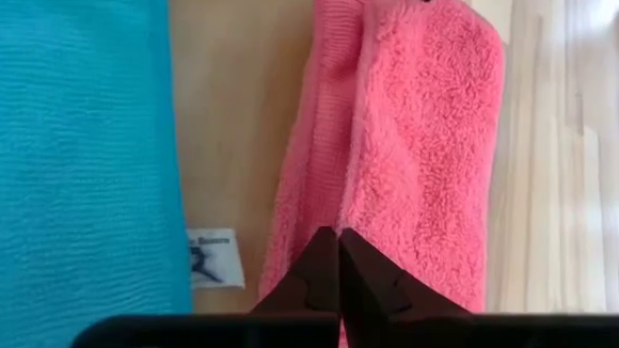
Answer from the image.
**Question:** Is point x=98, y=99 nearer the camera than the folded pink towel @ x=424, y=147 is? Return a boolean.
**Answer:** True

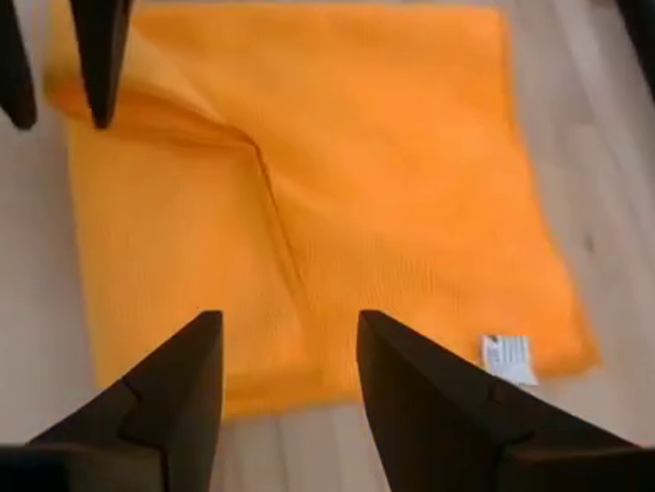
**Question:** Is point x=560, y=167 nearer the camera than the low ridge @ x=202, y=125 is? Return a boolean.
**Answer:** False

